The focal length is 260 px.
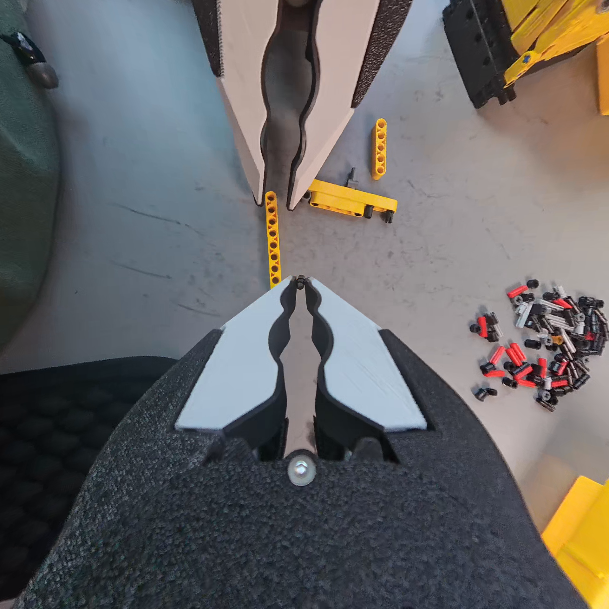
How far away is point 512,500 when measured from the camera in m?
0.05

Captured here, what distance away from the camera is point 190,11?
0.555 ft

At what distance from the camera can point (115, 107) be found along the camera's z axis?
0.16 m

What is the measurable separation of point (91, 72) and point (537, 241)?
34.6 centimetres

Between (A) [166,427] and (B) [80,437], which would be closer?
(A) [166,427]

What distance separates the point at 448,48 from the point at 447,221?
132 millimetres

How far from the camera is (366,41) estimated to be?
0.376ft

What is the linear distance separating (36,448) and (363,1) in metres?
0.28

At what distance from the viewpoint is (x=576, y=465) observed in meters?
0.22

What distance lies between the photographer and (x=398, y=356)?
0.08 m

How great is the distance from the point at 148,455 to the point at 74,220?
17.6 centimetres

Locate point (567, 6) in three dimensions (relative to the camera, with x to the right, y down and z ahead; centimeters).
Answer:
(14.5, -16.5, 14.1)

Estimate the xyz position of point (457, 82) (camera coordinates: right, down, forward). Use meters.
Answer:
(0.119, -0.173, 0.199)

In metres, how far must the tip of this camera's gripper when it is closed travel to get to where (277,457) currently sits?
0.13

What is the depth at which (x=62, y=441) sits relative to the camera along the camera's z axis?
0.15 m

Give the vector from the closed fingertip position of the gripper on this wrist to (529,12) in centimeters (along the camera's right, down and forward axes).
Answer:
(13.6, -16.2, 0.2)

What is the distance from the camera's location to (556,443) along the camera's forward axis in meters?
0.22

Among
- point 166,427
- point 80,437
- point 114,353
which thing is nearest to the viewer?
point 166,427

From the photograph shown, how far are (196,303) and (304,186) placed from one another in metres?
0.10

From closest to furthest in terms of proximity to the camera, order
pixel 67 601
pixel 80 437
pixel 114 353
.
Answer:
pixel 67 601 → pixel 80 437 → pixel 114 353

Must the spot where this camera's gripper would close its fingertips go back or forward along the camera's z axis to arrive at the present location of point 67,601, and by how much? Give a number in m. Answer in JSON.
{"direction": "back", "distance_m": 0.116}

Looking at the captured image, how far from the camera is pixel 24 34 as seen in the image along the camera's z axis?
0.449 feet

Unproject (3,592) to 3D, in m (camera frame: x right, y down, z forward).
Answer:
(-0.169, 0.162, 0.143)

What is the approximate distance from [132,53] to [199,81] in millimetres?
43

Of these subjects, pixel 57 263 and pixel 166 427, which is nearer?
pixel 166 427

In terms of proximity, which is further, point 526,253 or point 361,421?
point 526,253

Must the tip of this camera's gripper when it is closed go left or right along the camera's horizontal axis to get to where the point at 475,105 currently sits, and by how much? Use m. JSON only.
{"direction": "right", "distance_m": 0.133}
